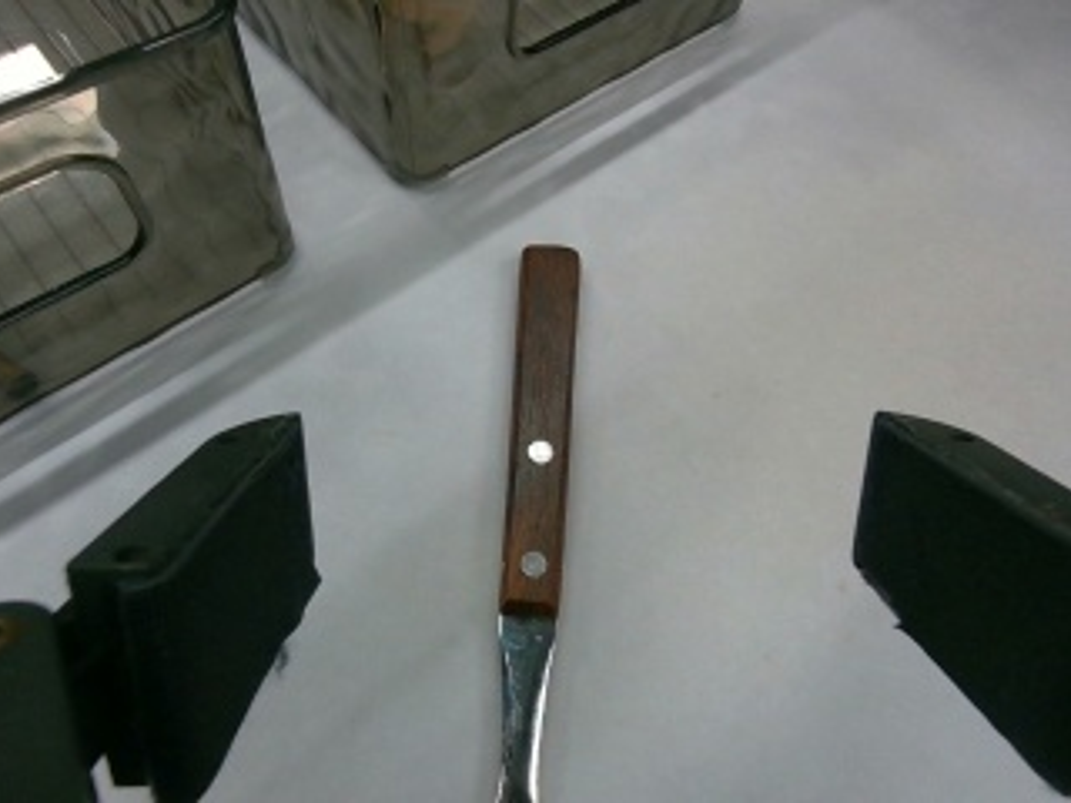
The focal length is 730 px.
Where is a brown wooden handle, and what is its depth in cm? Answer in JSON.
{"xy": [530, 580], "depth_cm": 16.0}
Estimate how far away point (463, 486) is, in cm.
17.7
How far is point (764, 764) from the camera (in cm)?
15.5
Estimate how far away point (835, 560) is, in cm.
17.6
